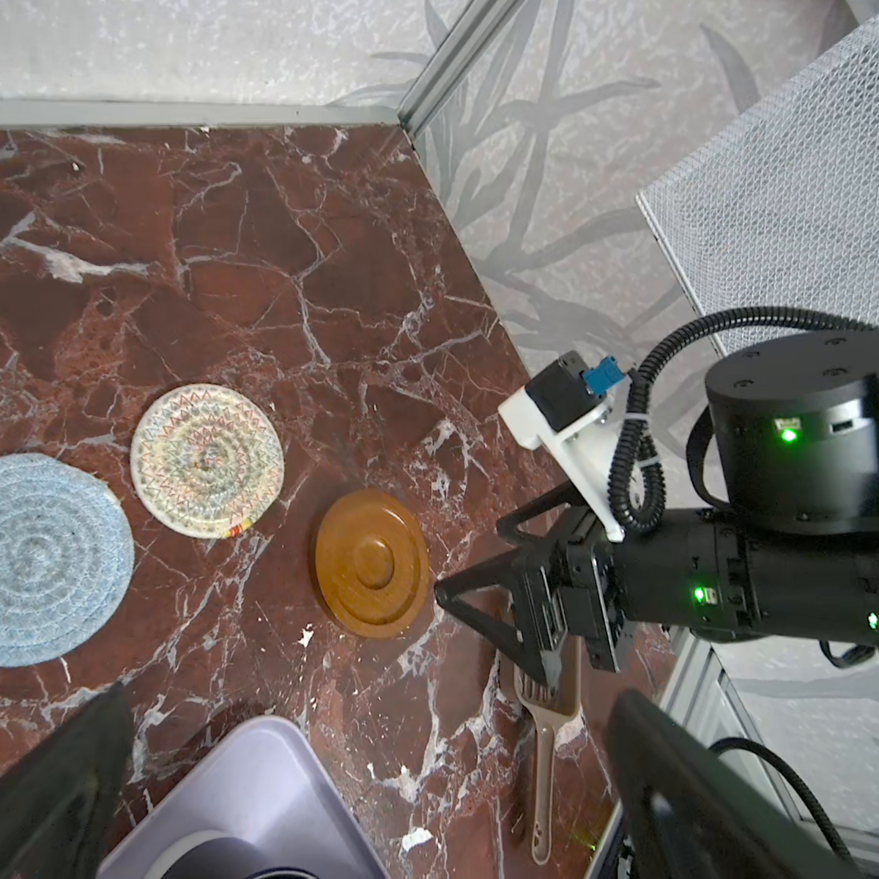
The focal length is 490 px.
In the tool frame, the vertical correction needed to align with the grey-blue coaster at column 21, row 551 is 8.7 centimeters down.
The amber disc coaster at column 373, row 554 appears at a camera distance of 40.3 centimeters.
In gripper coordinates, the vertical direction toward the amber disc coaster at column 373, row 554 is down.
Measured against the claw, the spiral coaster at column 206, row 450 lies left.
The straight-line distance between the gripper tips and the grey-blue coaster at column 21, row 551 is 26.2 centimeters.
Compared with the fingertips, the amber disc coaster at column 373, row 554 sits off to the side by 0.8 centimeters to the right.
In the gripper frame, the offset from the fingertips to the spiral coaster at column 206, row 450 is 11.0 centimeters to the left, 7.6 centimeters down and 24.9 centimeters forward.
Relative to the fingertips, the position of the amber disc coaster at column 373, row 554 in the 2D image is higher.
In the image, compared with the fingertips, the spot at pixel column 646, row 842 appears lower.
